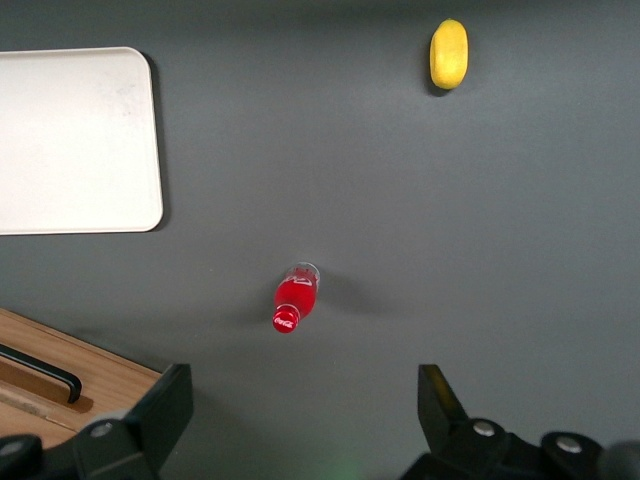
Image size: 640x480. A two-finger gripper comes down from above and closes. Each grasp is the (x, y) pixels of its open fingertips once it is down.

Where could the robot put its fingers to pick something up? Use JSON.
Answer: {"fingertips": [[421, 55], [470, 56]]}

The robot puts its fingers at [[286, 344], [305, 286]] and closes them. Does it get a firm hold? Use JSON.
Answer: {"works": true}

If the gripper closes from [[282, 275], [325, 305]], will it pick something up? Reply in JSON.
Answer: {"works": false, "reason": "misses"}

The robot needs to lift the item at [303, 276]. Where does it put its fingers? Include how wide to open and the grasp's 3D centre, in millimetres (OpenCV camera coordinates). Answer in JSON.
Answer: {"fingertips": [[270, 291], [313, 321]], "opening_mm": 63, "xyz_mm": [-38, 79, 460]}

